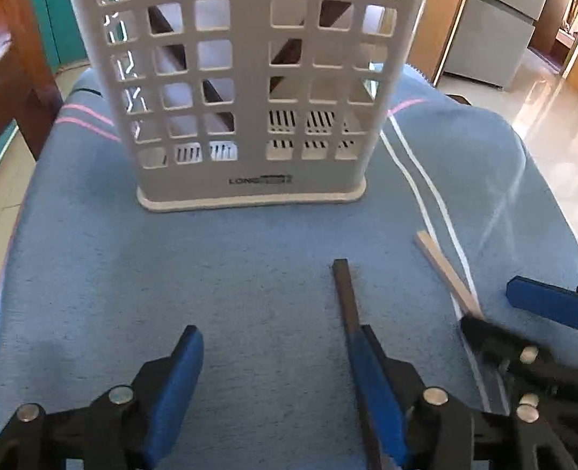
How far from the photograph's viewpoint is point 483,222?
0.621 feet

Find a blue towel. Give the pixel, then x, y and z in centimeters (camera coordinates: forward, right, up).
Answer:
(237, 291), at (15.4, -2.4, -2.7)

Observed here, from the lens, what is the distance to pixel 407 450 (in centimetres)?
6.1

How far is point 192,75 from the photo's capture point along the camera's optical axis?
11.9cm

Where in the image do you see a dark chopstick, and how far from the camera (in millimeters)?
(347, 291), 157 millimeters

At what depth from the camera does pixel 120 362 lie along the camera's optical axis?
12.6cm

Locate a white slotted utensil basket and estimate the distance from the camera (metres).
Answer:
(248, 65), 0.120 metres

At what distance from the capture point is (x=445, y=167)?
21.2cm

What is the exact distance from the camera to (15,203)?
70.7 centimetres

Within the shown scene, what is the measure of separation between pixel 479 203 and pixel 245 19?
0.596 feet

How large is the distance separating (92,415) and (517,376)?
147 millimetres

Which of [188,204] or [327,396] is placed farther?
[188,204]

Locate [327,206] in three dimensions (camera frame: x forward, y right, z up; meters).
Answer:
(0.191, 0.022, 0.017)

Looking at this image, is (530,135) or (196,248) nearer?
(196,248)

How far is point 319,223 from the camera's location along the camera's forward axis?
0.183 metres

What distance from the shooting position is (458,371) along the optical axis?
5.39 inches

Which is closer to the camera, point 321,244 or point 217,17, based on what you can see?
point 217,17

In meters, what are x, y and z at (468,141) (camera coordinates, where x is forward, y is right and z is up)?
(0.218, 0.137, 0.072)

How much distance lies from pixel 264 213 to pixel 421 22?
38.20 inches

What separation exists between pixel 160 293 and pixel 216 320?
0.102ft
